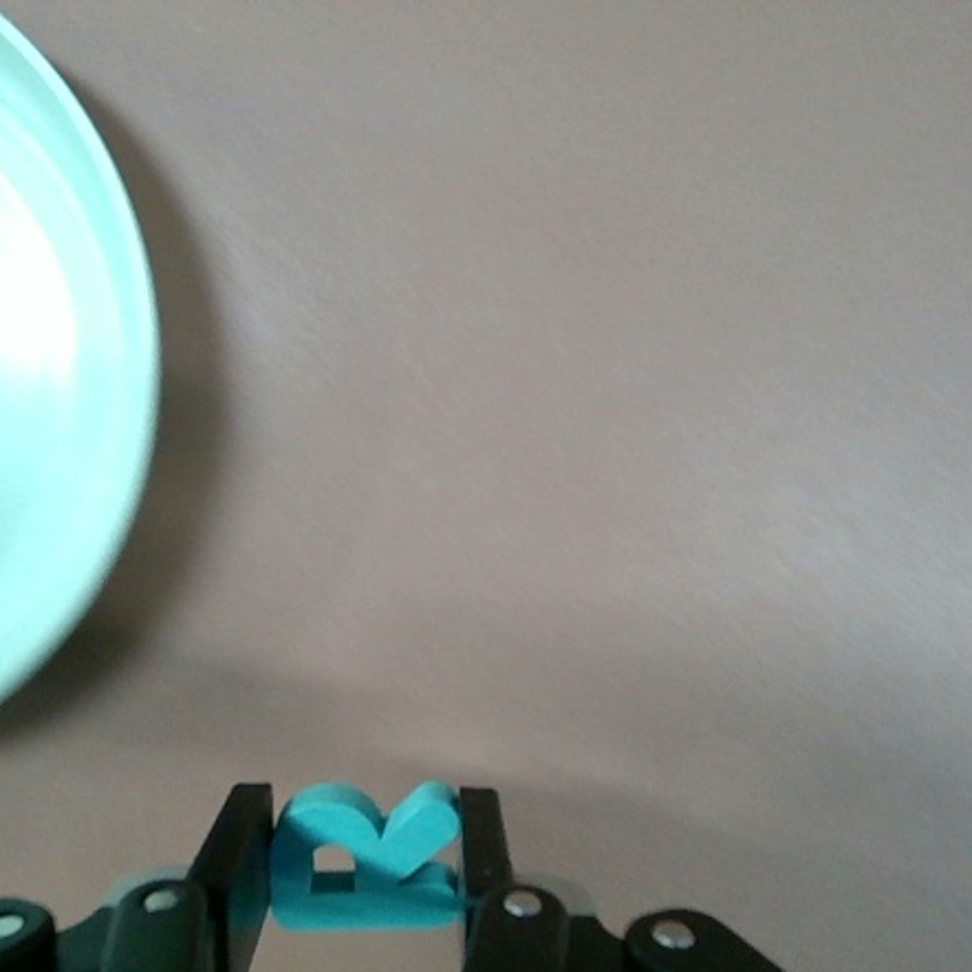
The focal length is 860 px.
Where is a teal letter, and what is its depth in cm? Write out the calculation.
Pixel: (360, 862)
Edge pixels: (269, 859), (434, 856)
Size in pixels = √((434 − 269)² + (859 − 856)²) = 165 px
True size ≈ 2.9 cm
Distance = focal length × true size ÷ size in pixels = 860 × 2.9 ÷ 165 = 15.1 cm
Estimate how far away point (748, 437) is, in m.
0.21
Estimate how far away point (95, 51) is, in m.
0.21
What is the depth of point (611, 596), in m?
0.22
